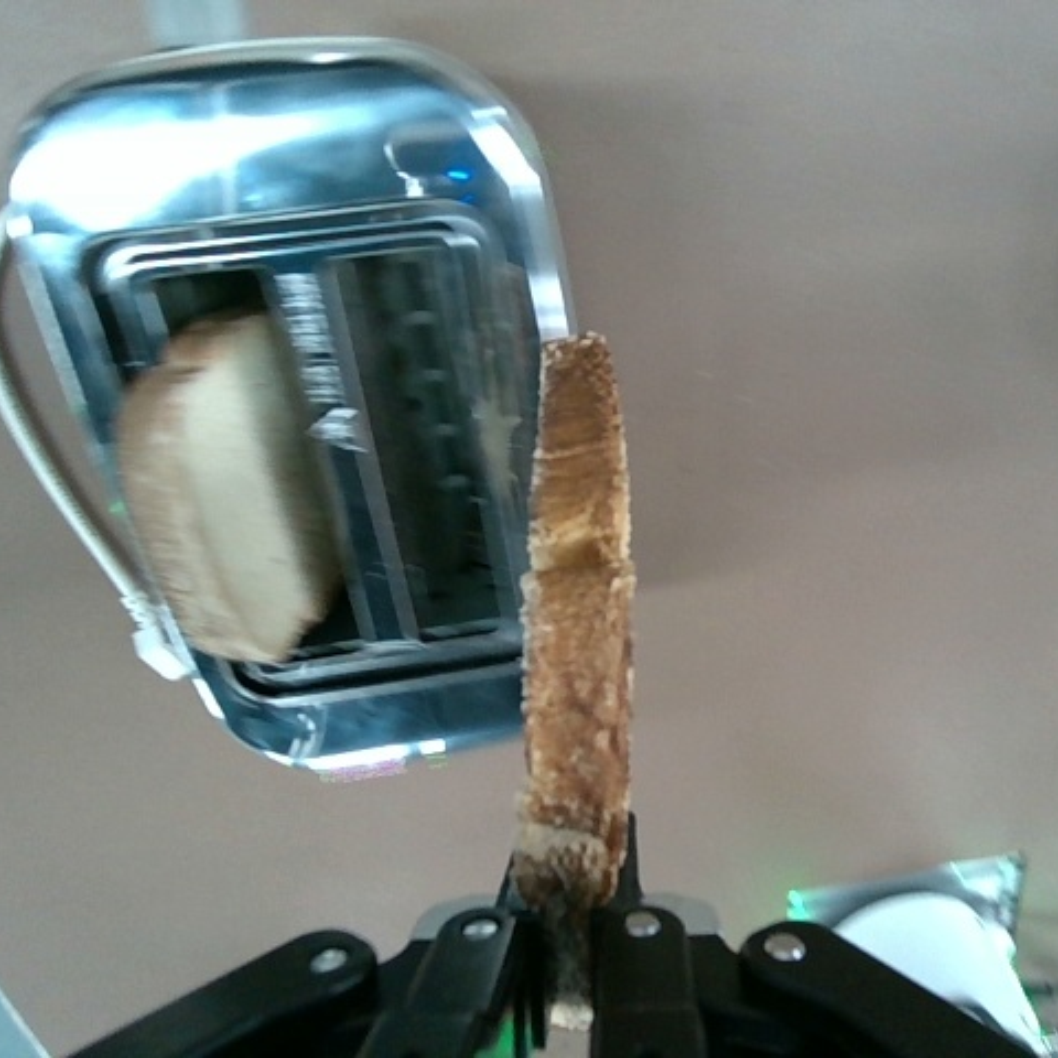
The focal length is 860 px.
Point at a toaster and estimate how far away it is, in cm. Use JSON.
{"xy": [256, 133], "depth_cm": 22.8}
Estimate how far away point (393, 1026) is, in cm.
9.1
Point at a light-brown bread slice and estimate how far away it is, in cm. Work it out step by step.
Position in the image: (580, 640)
Endpoints: (523, 676), (631, 681)
Size in pixels = √((631 - 523)² + (681 - 676)²) = 108 px
Physical size ≈ 1.6 cm
Distance from the camera = focal length × physical size / size in pixels = 860 × 1.6 / 108 = 12.7 cm
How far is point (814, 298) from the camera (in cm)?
45.6
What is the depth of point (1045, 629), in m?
0.577
